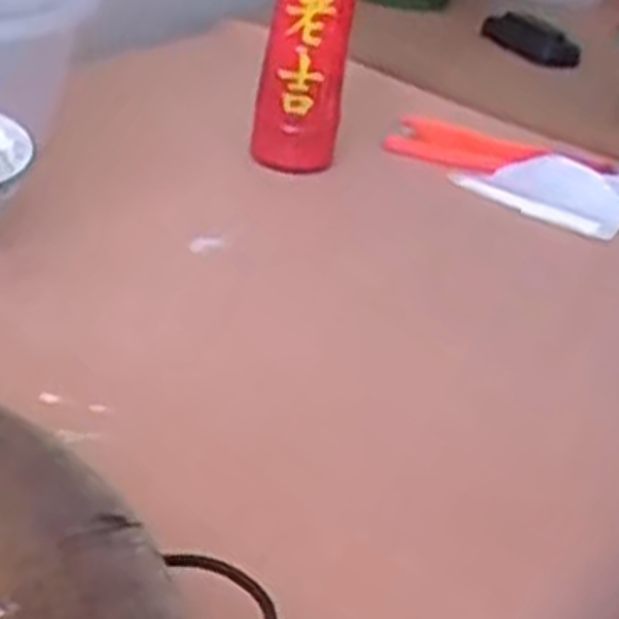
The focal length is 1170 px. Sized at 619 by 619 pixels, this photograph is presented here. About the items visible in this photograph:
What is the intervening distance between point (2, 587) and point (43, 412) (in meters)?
0.173

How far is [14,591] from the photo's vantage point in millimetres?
372

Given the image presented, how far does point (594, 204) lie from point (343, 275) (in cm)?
18.8

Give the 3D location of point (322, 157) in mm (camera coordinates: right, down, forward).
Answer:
(9, -110, 870)

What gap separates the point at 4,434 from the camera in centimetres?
44.7

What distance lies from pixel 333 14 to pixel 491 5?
1.543ft

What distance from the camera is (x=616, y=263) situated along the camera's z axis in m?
0.817

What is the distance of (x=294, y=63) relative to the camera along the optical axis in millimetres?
825

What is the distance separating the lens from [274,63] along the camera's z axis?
844 millimetres

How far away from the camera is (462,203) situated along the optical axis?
0.868m

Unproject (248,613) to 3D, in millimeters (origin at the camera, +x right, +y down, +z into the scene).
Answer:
(-22, 109, 414)

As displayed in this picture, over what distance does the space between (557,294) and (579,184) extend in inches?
4.66

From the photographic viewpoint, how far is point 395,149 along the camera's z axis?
912 mm

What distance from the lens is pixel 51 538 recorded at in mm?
400

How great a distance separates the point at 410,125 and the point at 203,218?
229mm

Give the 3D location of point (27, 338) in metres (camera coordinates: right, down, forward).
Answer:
(-0.145, 0.015, 0.592)

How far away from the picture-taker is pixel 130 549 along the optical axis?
40.3 centimetres
